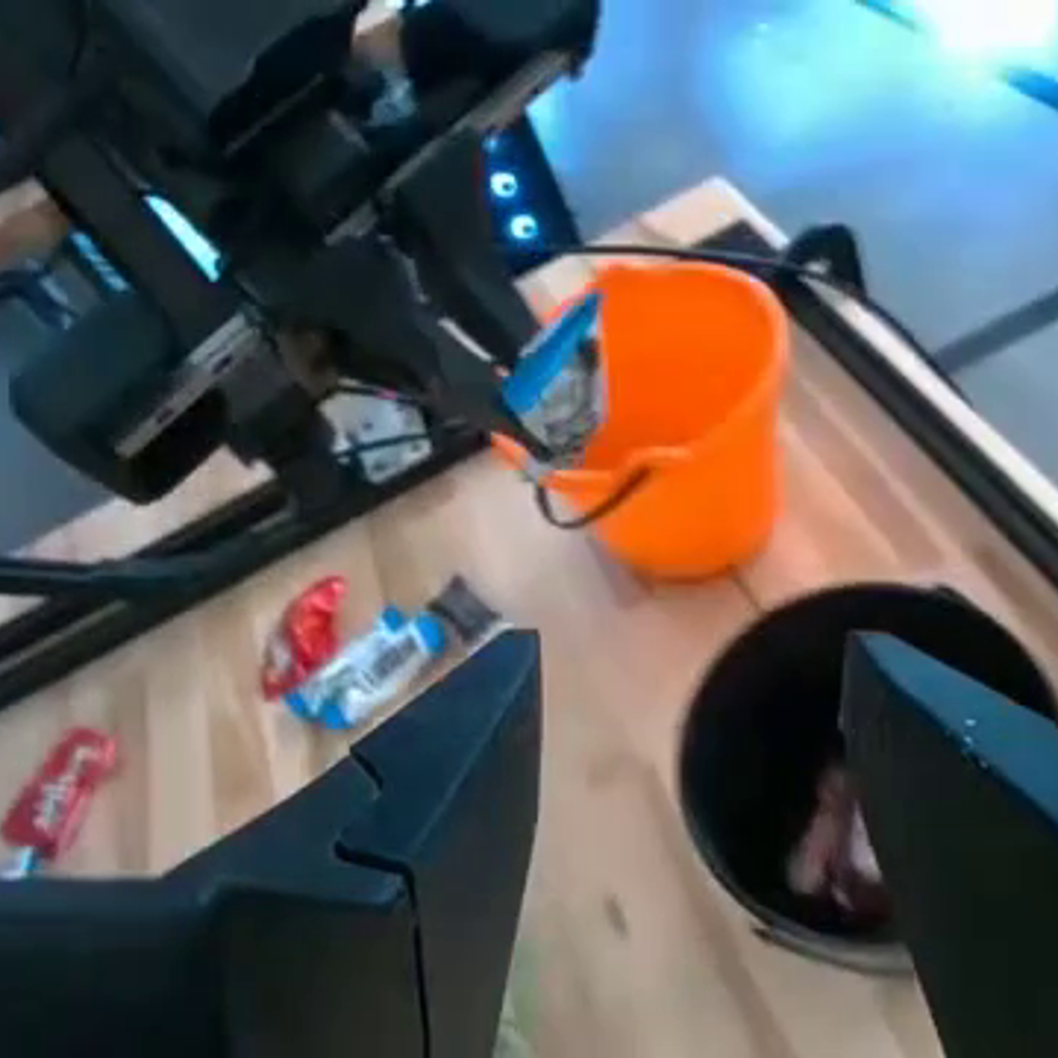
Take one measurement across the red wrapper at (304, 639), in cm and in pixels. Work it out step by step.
Real size: about 9.0 cm
Opposite edges: (269, 698), (341, 580)
Apparent size = sqrt((341 - 269)^2 + (698 - 580)^2) = 138 px
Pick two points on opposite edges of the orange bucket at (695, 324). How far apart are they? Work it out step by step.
Real size: about 17.9 cm
Opposite edges: (641, 572), (720, 268)
Apparent size = sqrt((720 - 641)^2 + (572 - 268)^2) = 314 px
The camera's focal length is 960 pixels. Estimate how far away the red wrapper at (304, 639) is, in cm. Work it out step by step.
Distance = focal length * real size / apparent size = 960 * 9.0 / 138 = 62.6 cm
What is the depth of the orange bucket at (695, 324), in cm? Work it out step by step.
Distance = focal length * real size / apparent size = 960 * 17.9 / 314 = 54.7 cm
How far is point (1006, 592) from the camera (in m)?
0.504
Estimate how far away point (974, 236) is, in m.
1.964
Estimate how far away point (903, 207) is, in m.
2.102
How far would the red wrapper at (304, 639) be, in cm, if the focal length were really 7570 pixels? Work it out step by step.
Distance = focal length * real size / apparent size = 7570 * 9.0 / 138 = 493.7 cm
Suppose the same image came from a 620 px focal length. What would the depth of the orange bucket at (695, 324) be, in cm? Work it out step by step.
Distance = focal length * real size / apparent size = 620 * 17.9 / 314 = 35.3 cm
